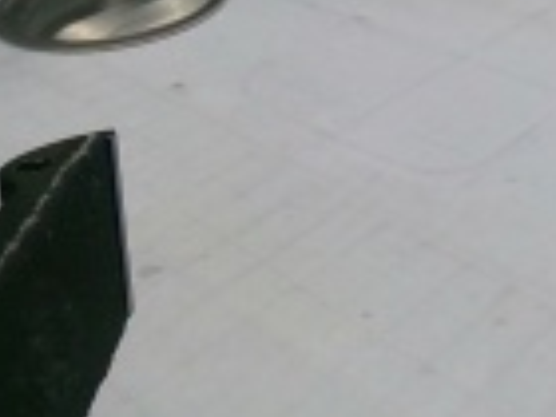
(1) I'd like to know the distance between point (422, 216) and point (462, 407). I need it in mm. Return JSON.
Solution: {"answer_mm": 95}
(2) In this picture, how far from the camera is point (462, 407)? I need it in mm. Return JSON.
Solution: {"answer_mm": 260}
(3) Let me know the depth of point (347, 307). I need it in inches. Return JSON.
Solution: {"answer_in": 11.8}
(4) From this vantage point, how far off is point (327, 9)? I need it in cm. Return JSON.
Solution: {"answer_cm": 51.0}
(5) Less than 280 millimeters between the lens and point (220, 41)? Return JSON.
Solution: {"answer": false}
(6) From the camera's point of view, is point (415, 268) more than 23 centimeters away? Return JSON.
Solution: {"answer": true}
